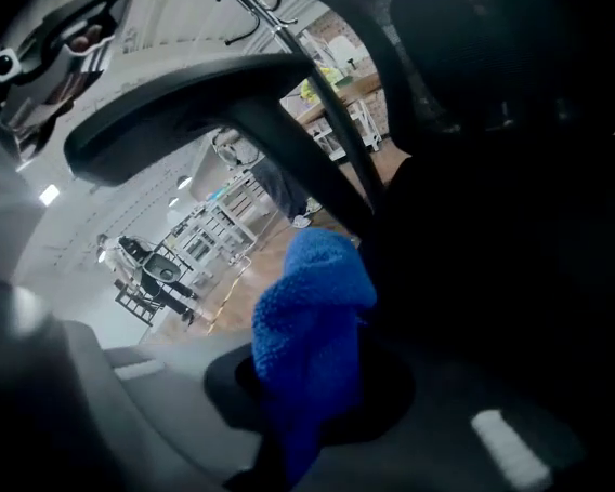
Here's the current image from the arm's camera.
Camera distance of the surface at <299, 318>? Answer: approximately 6.6 centimetres
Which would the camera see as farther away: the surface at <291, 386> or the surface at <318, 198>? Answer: the surface at <318, 198>
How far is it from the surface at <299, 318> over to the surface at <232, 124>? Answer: approximately 15.6 centimetres
